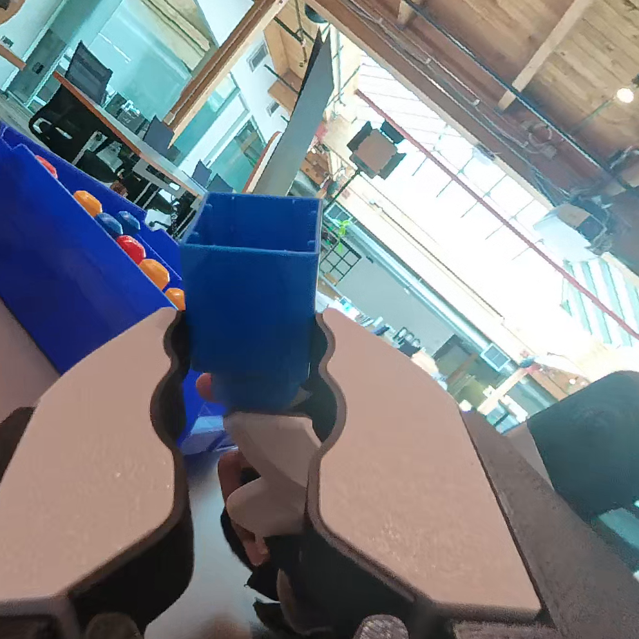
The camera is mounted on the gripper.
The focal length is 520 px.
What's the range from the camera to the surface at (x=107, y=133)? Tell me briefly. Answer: Close to 316.7 cm.
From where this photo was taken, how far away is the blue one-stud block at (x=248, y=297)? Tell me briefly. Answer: Depth: 12.0 cm.
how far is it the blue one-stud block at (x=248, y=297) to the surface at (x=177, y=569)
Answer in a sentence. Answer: My estimate is 6.4 cm.
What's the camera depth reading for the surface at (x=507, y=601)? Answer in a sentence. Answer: Its depth is about 6.4 cm.
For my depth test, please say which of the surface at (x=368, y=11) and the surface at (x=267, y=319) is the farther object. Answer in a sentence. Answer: I think the surface at (x=368, y=11).
